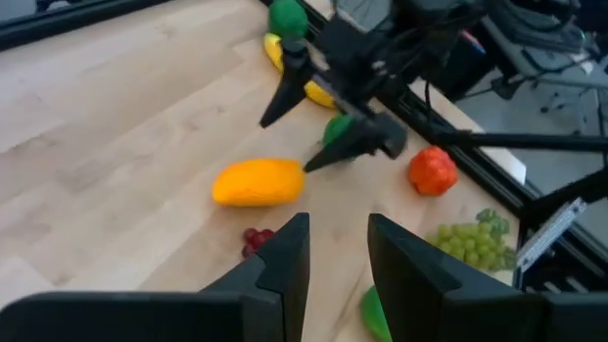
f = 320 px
the spot at (50, 206) z distance from camera = 304 millimeters
the spot at (1, 195)-the spot at (140, 25) closer to camera = the spot at (1, 195)
the spot at (315, 192) range from camera = 437 millimeters
distance between the spot at (50, 206) and the spot at (197, 231) = 137 millimeters
